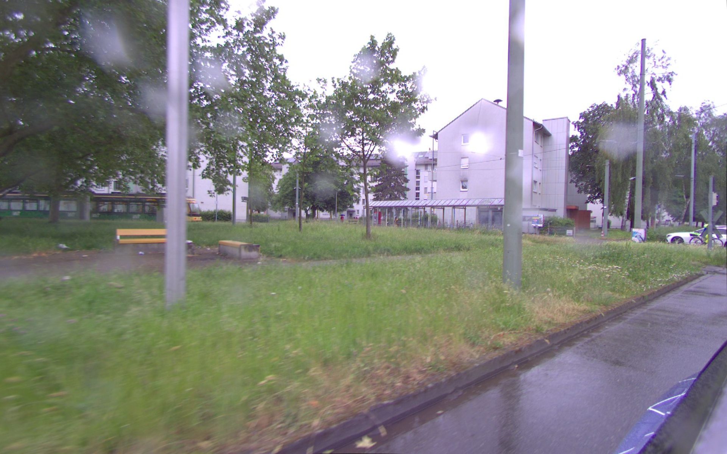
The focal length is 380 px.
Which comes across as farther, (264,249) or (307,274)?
(264,249)

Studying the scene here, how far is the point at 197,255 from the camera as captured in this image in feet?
38.9

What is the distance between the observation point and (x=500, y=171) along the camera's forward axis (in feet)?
137

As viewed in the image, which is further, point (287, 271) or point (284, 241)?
point (284, 241)

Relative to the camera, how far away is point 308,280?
259 inches

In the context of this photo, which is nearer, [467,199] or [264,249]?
[264,249]

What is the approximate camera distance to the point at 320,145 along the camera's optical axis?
20.0m

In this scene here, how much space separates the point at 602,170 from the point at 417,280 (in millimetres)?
38954

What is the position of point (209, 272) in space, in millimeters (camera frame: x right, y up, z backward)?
(-2337, -745, -5878)

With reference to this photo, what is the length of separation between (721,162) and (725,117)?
5196mm

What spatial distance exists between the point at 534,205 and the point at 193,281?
40.6m

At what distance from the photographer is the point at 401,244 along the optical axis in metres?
16.3

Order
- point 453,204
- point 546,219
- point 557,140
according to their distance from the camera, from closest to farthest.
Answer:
point 546,219, point 453,204, point 557,140

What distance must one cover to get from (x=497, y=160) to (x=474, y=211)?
6064 millimetres

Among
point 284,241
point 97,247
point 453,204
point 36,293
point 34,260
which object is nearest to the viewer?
point 36,293

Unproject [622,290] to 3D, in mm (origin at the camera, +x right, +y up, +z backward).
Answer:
(5213, -1288, -7423)

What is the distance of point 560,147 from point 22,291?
4846 cm

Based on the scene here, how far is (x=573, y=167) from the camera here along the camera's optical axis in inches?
2022

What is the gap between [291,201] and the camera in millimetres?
48731

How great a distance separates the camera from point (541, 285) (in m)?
6.67

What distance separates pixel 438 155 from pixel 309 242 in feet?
114

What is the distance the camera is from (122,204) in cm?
4081

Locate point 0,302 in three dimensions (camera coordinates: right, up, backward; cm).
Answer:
(-370, -80, -389)
